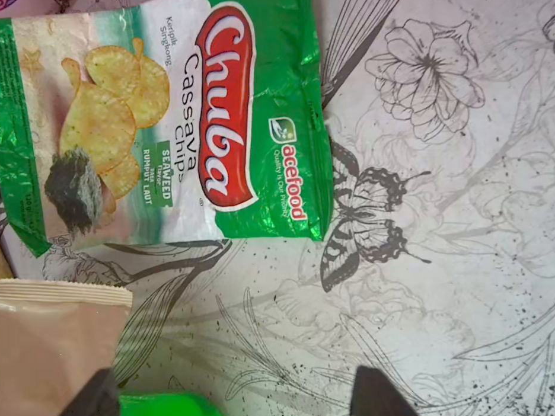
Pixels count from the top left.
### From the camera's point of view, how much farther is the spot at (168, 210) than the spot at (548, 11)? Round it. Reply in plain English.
With the spot at (548, 11) set to zero depth, the spot at (168, 210) sits at 13cm.

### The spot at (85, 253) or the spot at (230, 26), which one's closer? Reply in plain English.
Comparing how far the spot at (230, 26) and the spot at (85, 253) are from the camera, the nearer is the spot at (230, 26).

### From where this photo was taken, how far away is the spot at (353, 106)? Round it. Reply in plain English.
In camera coordinates, the spot at (353, 106) has a depth of 25cm.

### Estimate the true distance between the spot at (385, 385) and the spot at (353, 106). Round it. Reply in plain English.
A string stretched from the spot at (385, 385) to the spot at (353, 106) would measure 18cm.

